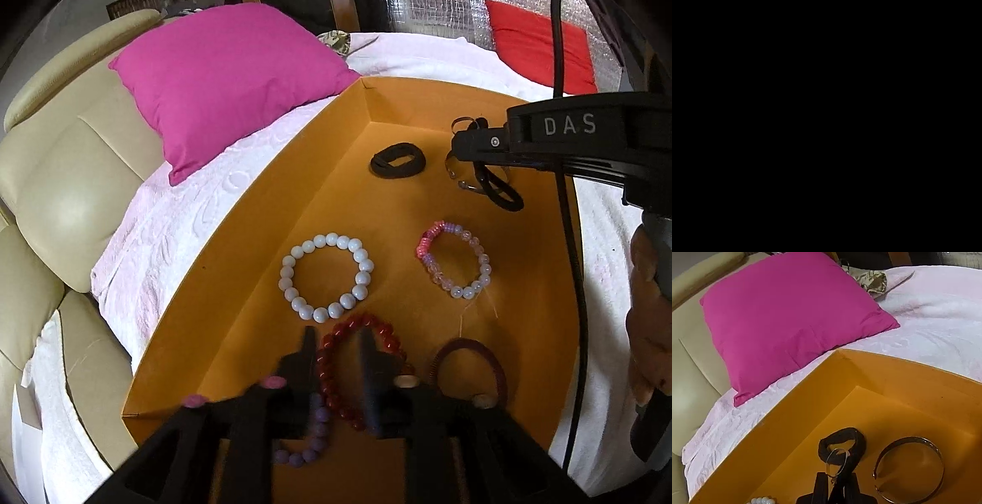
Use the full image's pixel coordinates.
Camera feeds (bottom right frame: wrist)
### Tell me by how much the pink bedspread at (980, 339) is farther from the camera than the spot at (773, 458).
5.4 cm.

### Tell me by how much the spot at (840, 291) is farther from the camera than the spot at (755, 484).
22.2 cm.

### Tell me by how much the spot at (823, 380) is farther from the camera than the spot at (854, 483).
13.9 cm.

### Tell me by how much the spot at (894, 341) is farther from the camera than the spot at (767, 438).
14.6 cm.

### Calculate the distance from the spot at (767, 438) to the pink bedspread at (980, 339).
35.4 cm.

### How far apart, point to point, are the spot at (755, 484) and the spot at (894, 341)?
31.9 cm.

